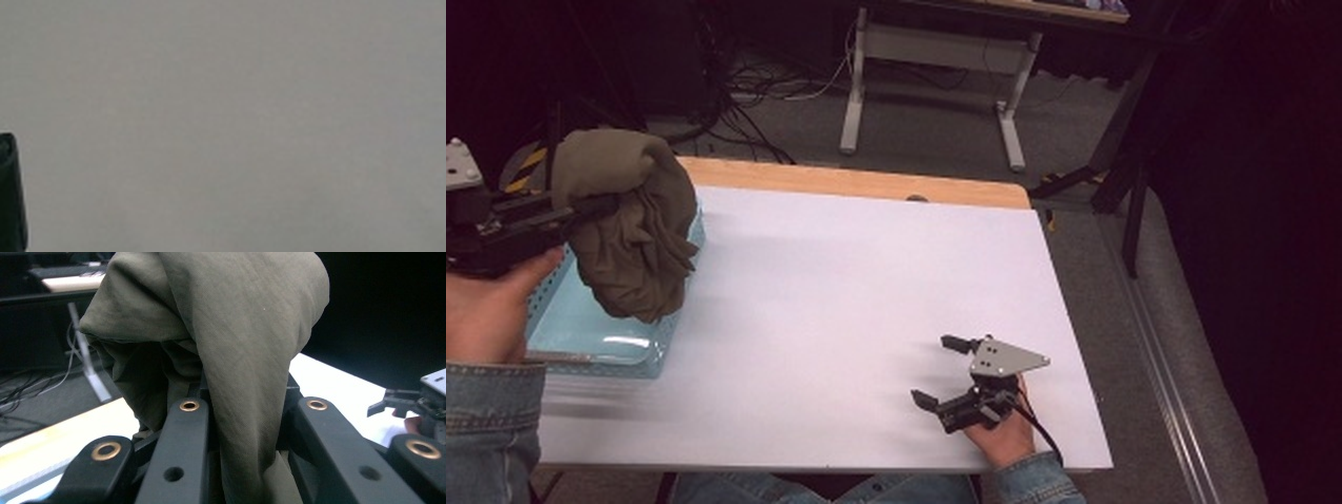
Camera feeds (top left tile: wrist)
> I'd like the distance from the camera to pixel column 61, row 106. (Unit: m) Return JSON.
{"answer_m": 0.209}
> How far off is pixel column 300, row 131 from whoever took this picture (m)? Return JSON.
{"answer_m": 0.196}
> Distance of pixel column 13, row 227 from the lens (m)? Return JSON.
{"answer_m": 0.086}
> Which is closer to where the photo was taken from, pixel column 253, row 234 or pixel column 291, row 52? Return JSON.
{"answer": "pixel column 253, row 234"}
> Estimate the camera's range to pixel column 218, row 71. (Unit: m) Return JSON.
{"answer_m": 0.225}
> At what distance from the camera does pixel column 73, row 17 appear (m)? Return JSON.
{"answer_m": 0.258}
